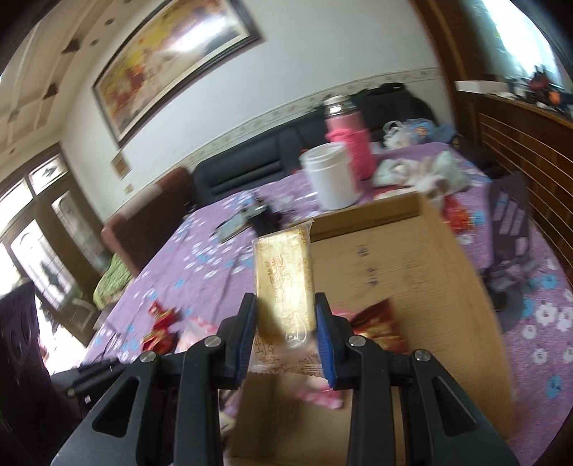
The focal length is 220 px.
1. Which has more distance from the camera: the dark red wrapper near 380,323 or the yellow biscuit packet near 285,280?
The dark red wrapper.
2. Which has more distance from the camera: the surface at 379,117 or the surface at 119,205?
The surface at 119,205.
3. Which has more distance from the camera: the surface at 367,335 or the surface at 298,216?
The surface at 298,216.
4. Which has more distance from the camera: the surface at 112,273 or the surface at 273,112?
The surface at 112,273.
5. the depth at the surface at 363,367?
6.3 cm.
6. Estimate, in the real 3D scene, the distance from the surface at 367,335 to the dark red wrapper near 380,323.
1.6 cm.
